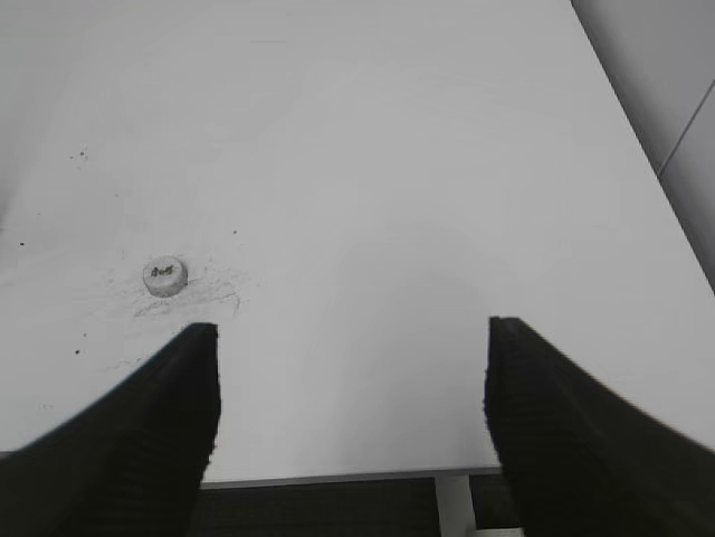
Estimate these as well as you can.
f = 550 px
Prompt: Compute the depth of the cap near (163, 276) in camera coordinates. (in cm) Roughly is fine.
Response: 39

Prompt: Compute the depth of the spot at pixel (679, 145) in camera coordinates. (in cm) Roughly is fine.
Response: 48

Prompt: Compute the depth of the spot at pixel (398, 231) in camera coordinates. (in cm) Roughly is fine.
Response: 42

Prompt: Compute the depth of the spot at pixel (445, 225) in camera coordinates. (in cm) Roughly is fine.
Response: 43

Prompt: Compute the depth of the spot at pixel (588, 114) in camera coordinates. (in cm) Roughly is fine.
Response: 49

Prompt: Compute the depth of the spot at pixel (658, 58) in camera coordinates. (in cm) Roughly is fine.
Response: 51

